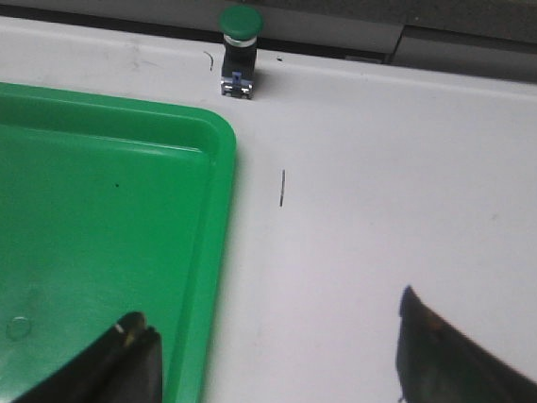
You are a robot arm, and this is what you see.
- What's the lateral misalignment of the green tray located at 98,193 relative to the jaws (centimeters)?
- left 14.2 cm
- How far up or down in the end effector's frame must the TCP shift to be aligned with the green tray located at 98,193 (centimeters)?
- down 4.6 cm
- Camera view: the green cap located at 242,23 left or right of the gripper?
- left
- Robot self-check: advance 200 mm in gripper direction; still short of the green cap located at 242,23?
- yes
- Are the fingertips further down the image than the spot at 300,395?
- no
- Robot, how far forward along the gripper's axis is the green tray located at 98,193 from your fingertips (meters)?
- around 0.262 m
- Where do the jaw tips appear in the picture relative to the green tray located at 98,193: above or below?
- below
